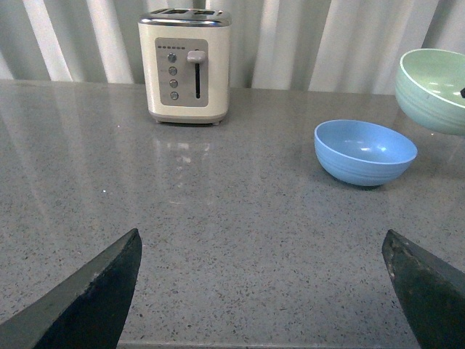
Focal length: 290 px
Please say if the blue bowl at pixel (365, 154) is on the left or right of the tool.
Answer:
right
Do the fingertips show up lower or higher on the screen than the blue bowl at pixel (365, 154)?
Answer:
The fingertips are lower in the 2D image.
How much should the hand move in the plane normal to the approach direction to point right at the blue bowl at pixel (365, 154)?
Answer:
Go 0.195 m to the right and 0.119 m down.
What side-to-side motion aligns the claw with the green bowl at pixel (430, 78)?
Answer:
It's 0.273 m to the right.
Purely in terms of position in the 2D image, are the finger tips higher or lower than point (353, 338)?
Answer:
In the 2D image, the finger tips appear higher than point (353, 338).
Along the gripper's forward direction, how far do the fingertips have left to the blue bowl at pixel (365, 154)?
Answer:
The blue bowl at pixel (365, 154): 0.322 m.
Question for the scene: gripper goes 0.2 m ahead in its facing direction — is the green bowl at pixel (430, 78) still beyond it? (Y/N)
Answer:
Y.
